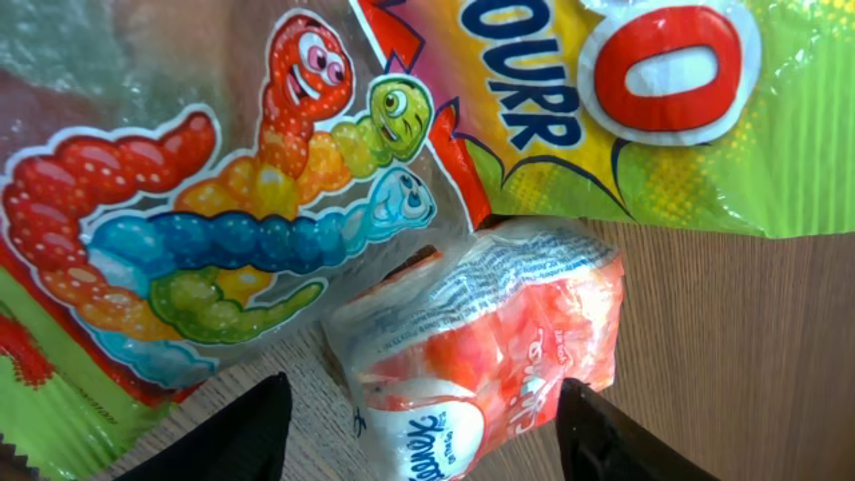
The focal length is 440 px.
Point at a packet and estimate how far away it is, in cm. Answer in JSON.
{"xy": [461, 341], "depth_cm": 8.6}
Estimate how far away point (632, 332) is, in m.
0.17
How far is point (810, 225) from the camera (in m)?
0.07
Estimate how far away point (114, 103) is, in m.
0.05
